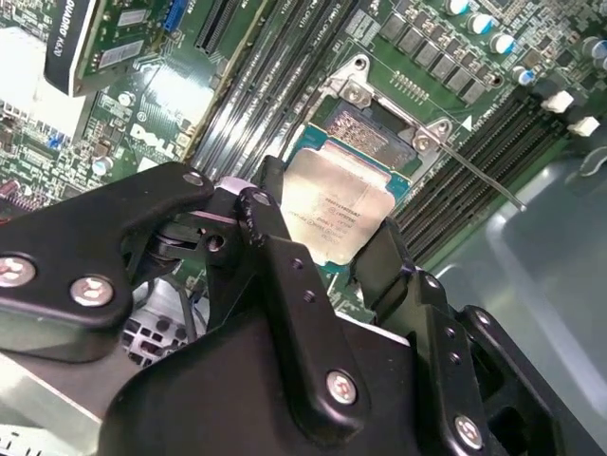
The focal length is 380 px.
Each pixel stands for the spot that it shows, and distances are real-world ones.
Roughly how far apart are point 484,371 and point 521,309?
3.85 inches

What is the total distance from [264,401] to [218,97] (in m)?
0.173

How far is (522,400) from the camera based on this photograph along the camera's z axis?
9.1 cm

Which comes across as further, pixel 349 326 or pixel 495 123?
pixel 495 123

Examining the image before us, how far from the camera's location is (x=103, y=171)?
21.7 centimetres

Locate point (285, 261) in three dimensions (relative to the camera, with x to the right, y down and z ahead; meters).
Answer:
(-0.004, 0.008, 0.084)

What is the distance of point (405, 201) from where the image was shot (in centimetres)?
22.6

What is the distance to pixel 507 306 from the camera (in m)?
0.189

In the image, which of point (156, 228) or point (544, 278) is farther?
point (544, 278)

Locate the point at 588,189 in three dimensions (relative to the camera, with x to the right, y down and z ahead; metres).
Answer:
(0.143, -0.018, 0.186)

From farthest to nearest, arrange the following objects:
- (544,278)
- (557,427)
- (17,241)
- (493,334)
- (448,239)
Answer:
(448,239) → (544,278) → (493,334) → (557,427) → (17,241)

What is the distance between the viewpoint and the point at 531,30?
17.6cm

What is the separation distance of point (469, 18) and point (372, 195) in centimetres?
10.5

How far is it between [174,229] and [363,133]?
131 millimetres

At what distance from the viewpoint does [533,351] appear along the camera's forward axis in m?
0.165

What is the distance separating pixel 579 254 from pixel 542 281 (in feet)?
0.066

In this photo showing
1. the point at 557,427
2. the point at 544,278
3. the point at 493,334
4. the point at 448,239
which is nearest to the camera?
the point at 557,427

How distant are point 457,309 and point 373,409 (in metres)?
0.168

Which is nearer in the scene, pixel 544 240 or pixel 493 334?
pixel 493 334

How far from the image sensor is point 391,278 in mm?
128

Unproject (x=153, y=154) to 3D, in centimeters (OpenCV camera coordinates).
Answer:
(-8.7, -4.2, 21.9)

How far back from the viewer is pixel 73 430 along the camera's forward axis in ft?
0.181

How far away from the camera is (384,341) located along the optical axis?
0.290 ft
